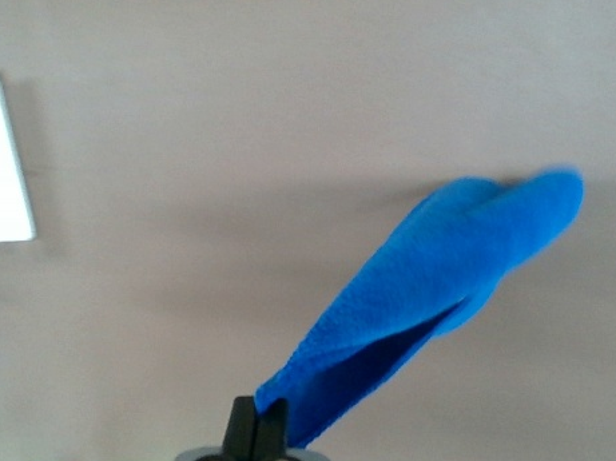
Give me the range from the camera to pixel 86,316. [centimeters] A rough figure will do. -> 77 centimeters
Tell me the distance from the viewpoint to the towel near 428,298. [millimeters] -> 208 millimeters
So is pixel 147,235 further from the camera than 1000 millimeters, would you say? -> no
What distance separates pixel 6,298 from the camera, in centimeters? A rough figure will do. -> 83 centimeters
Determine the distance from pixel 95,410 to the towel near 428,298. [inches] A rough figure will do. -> 30 inches
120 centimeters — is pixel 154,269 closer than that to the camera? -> yes
